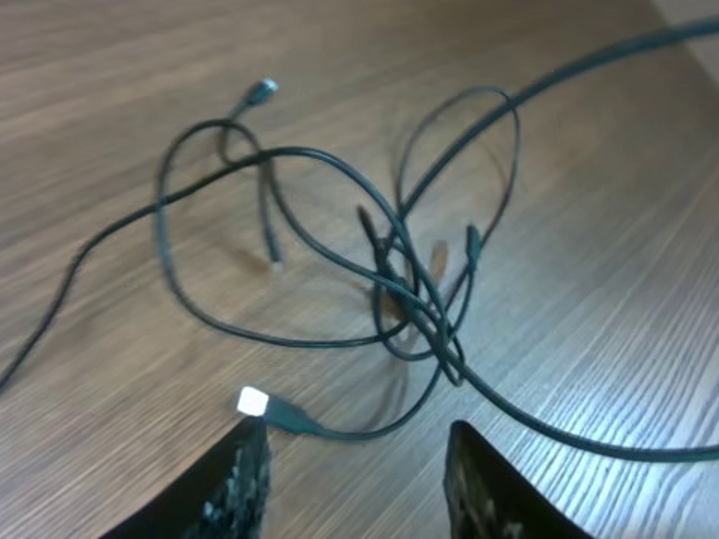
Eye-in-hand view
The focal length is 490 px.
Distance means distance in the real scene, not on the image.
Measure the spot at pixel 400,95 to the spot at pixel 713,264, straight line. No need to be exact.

0.40 m

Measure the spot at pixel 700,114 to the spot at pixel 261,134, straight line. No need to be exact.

0.61 m

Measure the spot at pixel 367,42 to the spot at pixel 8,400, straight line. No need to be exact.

0.35 m

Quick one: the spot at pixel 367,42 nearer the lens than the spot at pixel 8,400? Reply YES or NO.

NO

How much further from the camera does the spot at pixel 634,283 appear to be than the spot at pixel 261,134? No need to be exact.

0.12 m

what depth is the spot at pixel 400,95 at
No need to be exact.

0.40 m

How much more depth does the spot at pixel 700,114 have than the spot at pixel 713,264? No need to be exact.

0.11 m

